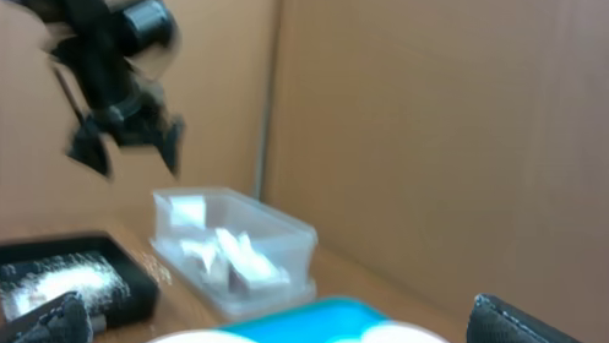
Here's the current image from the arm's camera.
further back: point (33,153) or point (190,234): Point (33,153)
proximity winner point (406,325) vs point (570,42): Point (570,42)
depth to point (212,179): 40.9 inches
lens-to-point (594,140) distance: 21.7 inches
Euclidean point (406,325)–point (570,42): 19.2 inches
